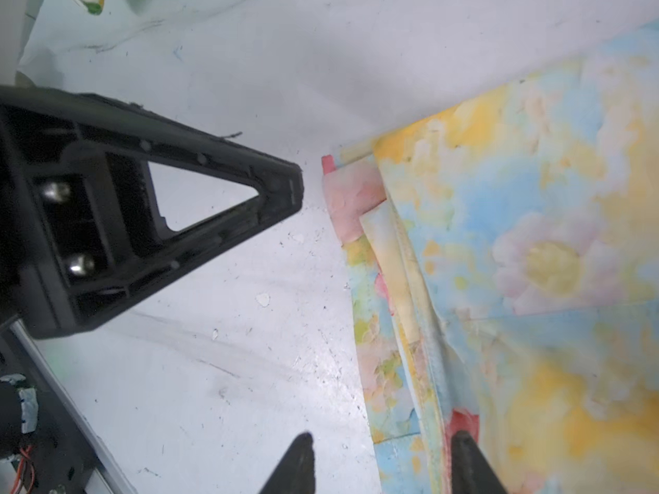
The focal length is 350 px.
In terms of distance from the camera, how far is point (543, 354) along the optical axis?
15.2 cm

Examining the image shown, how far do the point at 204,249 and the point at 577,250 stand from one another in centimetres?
15.9

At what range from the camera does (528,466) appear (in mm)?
146

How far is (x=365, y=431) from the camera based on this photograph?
205mm

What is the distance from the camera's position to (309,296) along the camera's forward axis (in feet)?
0.765

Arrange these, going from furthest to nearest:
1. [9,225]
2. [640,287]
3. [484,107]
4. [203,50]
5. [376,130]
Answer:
[203,50]
[376,130]
[484,107]
[640,287]
[9,225]

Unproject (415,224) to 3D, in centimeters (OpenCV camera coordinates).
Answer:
(4.7, -1.1, 18.1)

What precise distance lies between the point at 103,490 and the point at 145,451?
0.058m

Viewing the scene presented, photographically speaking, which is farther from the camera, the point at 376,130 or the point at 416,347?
the point at 376,130

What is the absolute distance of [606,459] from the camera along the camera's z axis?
0.437 ft

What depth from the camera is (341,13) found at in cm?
24.0

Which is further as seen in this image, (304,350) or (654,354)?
(304,350)

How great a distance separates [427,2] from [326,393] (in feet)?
0.769

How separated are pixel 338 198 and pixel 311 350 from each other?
0.304 ft

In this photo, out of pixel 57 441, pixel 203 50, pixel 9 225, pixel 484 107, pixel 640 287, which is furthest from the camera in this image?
pixel 57 441

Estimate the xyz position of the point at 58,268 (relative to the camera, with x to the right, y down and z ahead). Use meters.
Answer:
(-0.078, 0.006, 0.117)

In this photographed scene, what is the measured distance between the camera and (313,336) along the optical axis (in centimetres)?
22.9

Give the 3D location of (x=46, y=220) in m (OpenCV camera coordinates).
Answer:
(-0.078, -0.007, 0.112)

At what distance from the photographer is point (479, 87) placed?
0.185 meters

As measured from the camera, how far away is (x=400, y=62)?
8.38 inches

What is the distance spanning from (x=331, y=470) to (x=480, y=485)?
170 millimetres

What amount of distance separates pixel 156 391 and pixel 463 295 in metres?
0.251

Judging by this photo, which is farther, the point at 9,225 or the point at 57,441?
the point at 57,441
